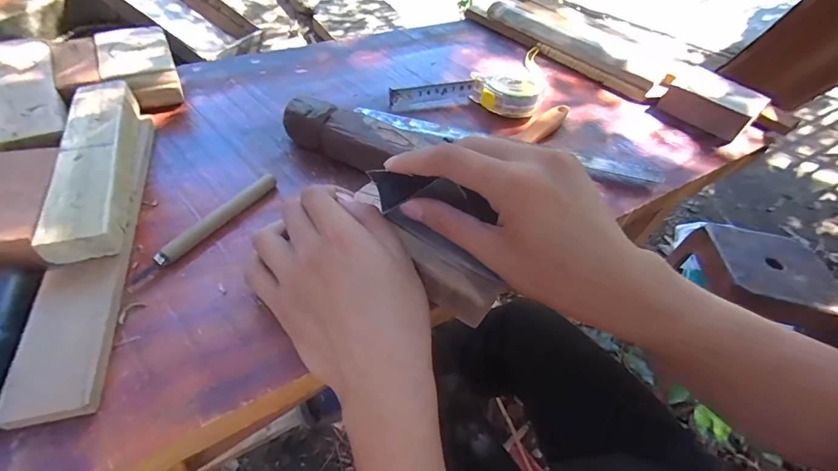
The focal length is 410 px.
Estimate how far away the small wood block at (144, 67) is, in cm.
40.0
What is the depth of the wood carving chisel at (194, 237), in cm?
30.6
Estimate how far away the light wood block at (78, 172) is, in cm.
30.8
